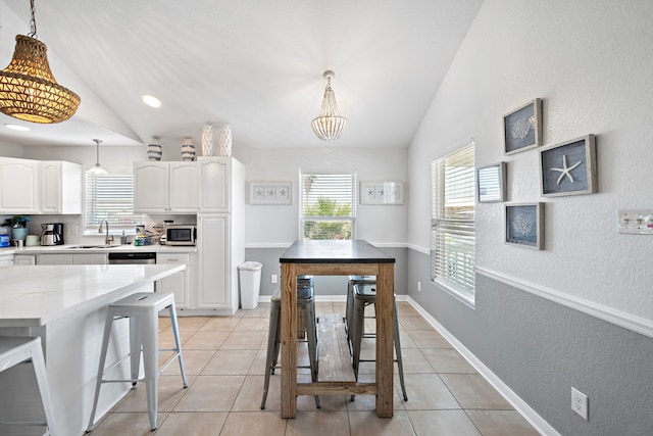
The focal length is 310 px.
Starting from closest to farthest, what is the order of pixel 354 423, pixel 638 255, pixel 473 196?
1. pixel 638 255
2. pixel 354 423
3. pixel 473 196

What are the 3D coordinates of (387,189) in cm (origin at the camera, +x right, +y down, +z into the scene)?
(89, -42, 446)

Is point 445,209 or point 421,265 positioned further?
point 421,265

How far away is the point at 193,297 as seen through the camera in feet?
12.6

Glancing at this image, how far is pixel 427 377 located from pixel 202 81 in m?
3.53

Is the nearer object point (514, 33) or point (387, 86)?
point (514, 33)

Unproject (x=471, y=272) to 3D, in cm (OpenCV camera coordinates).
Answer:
(128, 48, 270)

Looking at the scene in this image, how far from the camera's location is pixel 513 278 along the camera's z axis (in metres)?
2.01

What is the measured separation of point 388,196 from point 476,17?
241 cm

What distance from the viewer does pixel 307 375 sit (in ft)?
7.04

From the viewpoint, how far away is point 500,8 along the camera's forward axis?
7.07 feet

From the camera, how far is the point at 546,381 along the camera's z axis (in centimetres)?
173

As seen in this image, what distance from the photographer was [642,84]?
1219 mm

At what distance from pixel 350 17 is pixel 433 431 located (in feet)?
9.88

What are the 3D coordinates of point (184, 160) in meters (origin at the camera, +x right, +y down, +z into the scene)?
(-1.91, -0.77, 4.10)

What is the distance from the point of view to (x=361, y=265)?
186 centimetres

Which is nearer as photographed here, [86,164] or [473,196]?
[473,196]

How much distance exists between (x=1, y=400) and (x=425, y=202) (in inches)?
148

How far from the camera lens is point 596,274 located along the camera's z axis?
1.43m

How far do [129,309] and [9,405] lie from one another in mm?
654

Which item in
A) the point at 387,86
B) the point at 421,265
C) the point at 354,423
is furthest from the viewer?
the point at 421,265

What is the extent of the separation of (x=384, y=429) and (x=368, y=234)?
113 inches

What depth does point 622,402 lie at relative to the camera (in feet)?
4.28
